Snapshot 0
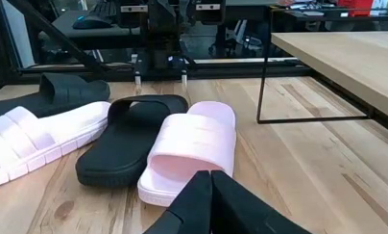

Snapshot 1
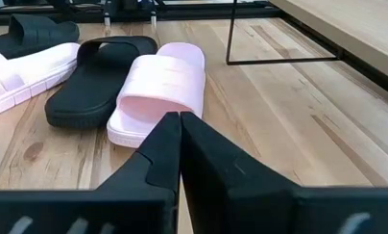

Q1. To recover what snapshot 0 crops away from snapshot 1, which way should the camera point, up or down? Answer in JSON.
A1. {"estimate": "down"}

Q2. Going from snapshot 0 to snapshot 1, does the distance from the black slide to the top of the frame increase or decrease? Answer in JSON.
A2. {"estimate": "decrease"}

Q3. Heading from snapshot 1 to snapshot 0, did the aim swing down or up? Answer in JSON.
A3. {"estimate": "up"}

